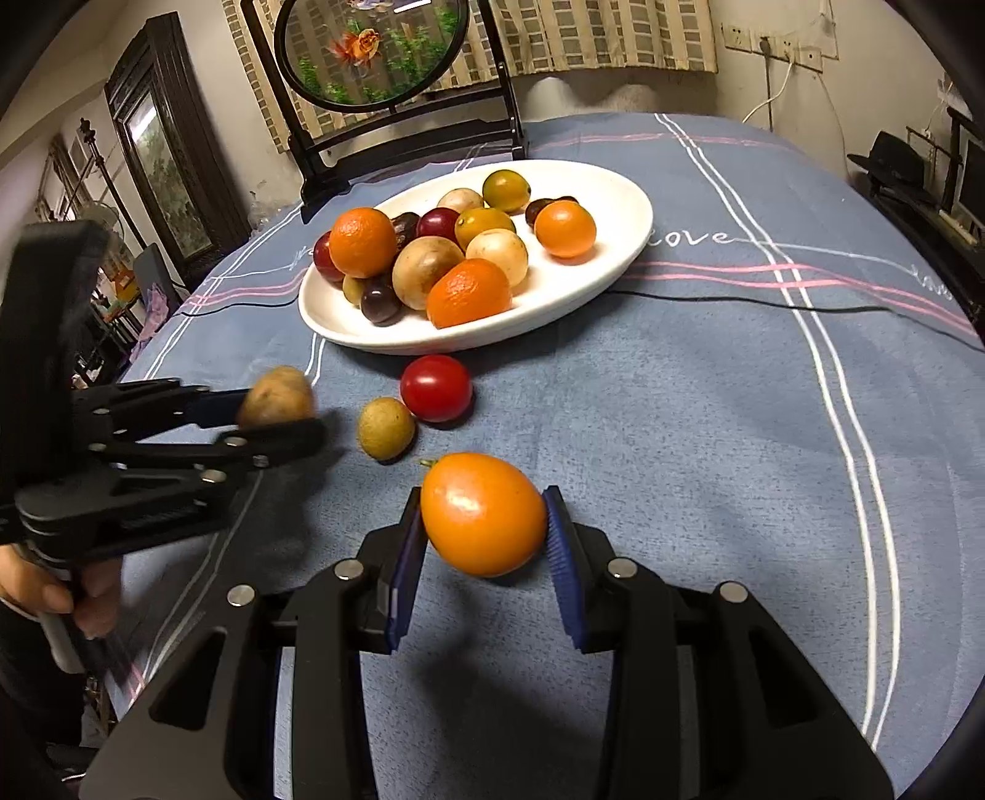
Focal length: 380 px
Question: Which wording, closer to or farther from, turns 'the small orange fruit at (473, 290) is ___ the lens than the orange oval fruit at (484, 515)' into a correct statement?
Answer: farther from

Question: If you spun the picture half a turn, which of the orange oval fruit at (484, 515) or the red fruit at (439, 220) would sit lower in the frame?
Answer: the red fruit

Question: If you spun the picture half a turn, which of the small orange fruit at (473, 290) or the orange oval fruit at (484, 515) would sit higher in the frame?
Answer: the orange oval fruit

